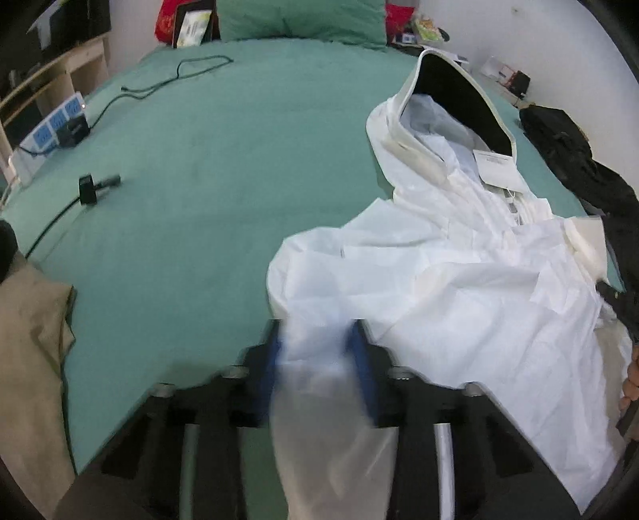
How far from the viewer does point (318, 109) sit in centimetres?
25.5

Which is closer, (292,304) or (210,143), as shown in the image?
(292,304)

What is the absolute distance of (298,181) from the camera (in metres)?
0.182

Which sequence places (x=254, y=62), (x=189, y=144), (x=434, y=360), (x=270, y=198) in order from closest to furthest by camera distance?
(x=434, y=360) < (x=270, y=198) < (x=189, y=144) < (x=254, y=62)

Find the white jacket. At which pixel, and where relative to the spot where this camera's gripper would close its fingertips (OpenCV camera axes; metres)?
(459, 280), offset (0.089, -0.023, 0.004)

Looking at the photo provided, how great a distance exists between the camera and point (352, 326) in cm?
11.5

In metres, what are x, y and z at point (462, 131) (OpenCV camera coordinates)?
(0.195, -0.174, 0.255)

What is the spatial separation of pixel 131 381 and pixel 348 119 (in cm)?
30.9

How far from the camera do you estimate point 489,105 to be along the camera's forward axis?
8.07 inches

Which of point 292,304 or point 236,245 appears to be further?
point 236,245

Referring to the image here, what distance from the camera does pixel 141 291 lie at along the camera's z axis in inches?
4.83

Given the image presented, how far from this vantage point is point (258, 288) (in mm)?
134

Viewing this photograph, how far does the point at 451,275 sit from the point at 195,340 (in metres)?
0.151

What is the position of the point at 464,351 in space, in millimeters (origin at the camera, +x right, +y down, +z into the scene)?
(84, 52, 116)

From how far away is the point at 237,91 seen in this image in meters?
0.279

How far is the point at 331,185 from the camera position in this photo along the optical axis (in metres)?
0.183

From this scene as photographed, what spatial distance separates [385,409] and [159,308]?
0.415ft

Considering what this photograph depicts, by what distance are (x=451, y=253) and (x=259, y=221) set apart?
13.5 centimetres
